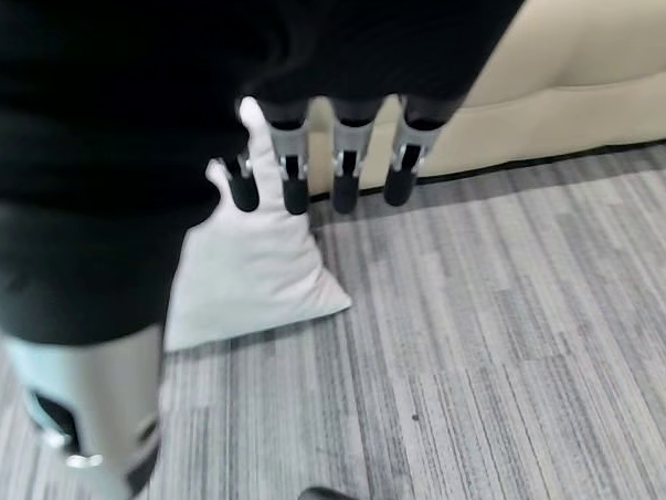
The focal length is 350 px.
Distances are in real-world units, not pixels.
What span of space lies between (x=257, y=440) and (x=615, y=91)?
0.849m

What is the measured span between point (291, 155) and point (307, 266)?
18.77 inches

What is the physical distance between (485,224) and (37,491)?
0.971m

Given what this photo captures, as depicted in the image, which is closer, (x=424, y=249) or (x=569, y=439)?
(x=569, y=439)

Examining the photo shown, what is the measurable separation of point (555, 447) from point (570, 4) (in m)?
0.633

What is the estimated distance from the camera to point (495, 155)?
722mm

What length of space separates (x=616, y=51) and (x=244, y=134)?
0.696 metres

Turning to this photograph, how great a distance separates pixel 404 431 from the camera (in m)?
0.570

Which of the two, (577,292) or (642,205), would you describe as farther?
(642,205)

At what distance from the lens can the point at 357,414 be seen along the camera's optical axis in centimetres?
59.1

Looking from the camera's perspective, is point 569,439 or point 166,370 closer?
point 569,439

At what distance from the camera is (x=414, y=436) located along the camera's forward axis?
56.5cm

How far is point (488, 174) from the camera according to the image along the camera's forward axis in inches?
32.47

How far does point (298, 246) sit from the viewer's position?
584 mm

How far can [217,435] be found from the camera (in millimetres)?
597

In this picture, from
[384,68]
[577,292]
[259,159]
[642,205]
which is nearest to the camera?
[384,68]

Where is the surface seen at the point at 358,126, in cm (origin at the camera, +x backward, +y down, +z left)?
(-11.9, -4.1, -0.8)

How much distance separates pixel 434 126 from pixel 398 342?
0.588 m

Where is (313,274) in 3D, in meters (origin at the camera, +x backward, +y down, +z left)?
(-0.620, 0.045, 0.036)

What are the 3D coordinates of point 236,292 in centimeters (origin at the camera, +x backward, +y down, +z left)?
(-56.1, 7.0, 15.7)

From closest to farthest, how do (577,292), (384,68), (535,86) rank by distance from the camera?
1. (384,68)
2. (535,86)
3. (577,292)

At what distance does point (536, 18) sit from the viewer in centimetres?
48.9

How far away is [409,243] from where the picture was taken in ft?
2.474
